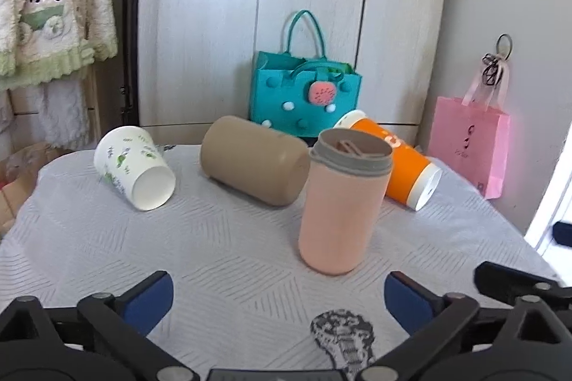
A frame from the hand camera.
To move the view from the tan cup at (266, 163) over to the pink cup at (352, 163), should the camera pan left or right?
right
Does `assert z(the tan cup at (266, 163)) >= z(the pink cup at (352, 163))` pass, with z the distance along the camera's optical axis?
yes
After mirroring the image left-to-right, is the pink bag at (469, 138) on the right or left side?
left
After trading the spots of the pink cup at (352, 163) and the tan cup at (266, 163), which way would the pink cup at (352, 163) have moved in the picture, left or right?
left
